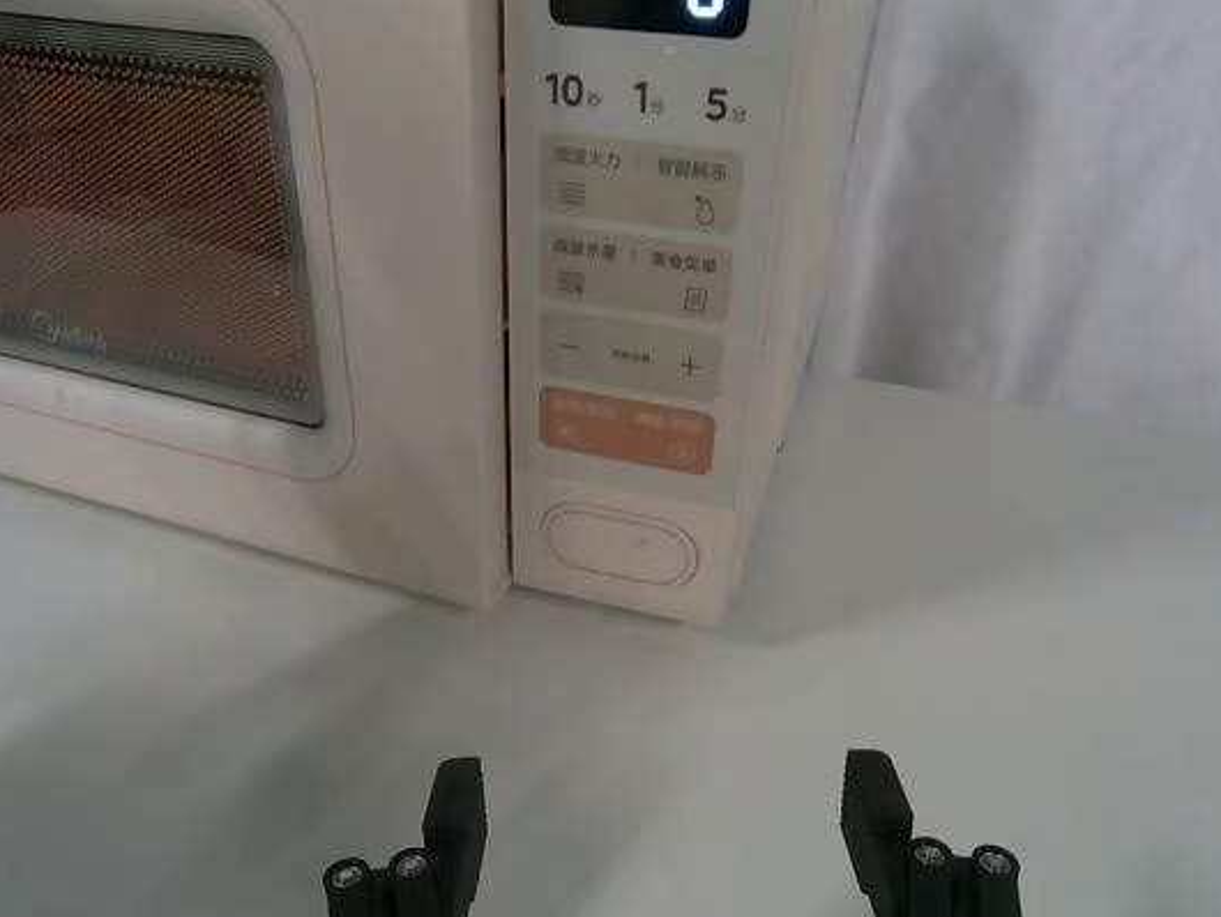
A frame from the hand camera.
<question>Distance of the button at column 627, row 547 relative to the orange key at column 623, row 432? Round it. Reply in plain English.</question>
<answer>distance from the orange key at column 623, row 432 to the button at column 627, row 547 is roughly 5cm</answer>
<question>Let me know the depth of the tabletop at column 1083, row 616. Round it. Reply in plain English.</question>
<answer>Along the camera's viewing axis, the tabletop at column 1083, row 616 is 37cm out.</answer>
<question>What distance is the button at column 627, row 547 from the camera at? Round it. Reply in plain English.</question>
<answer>In camera coordinates, the button at column 627, row 547 has a depth of 32cm.</answer>
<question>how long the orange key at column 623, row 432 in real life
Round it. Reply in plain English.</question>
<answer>Judging from the image, the orange key at column 623, row 432 is about 6cm long.</answer>
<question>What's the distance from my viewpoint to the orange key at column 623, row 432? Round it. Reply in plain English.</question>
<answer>Looking through the camera, the orange key at column 623, row 432 is about 30cm away.</answer>
